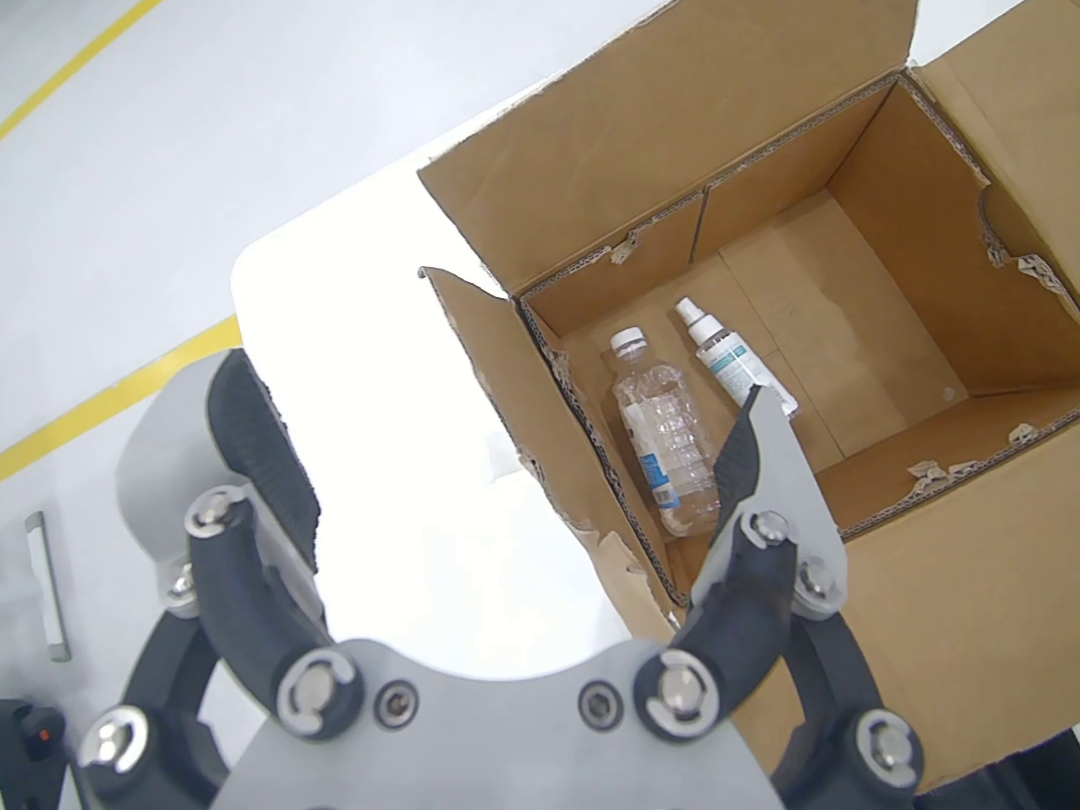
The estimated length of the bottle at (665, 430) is 185mm.
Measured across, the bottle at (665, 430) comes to 61mm.
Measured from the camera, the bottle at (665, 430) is 410mm away.
